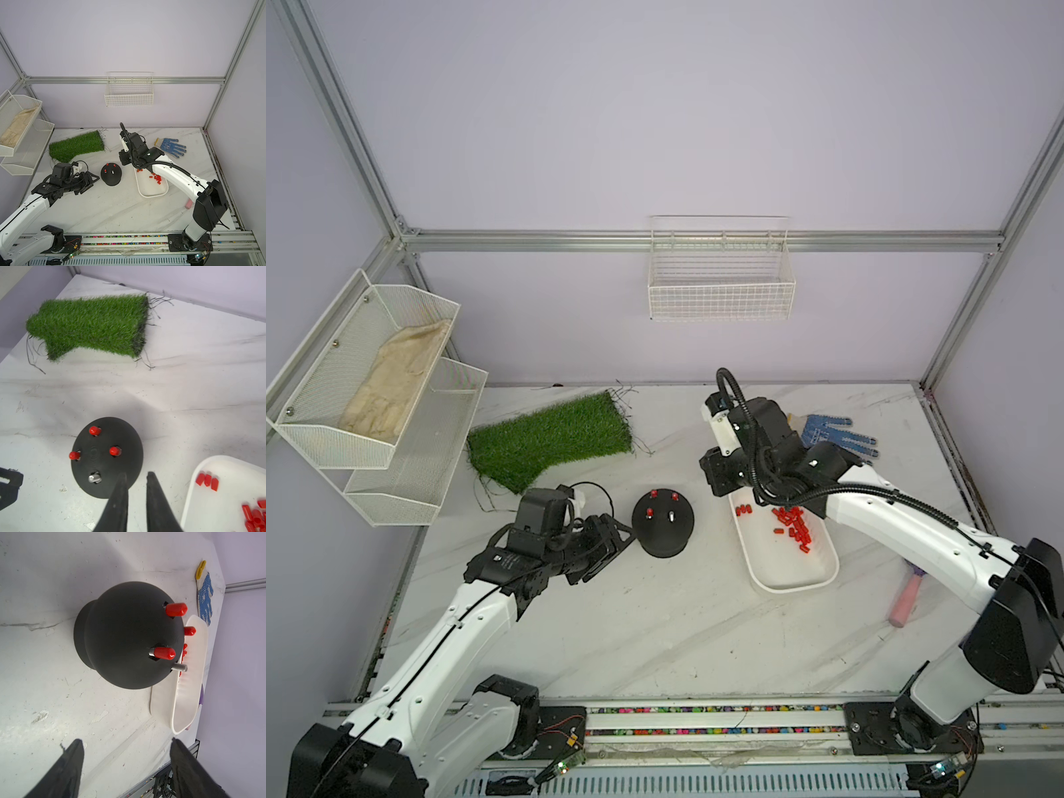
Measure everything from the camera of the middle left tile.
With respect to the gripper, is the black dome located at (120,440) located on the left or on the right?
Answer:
left
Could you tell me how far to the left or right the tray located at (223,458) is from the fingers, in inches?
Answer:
right: 5.1
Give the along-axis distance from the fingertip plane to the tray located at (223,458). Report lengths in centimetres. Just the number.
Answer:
9.7
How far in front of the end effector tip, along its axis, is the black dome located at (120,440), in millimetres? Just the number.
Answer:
102
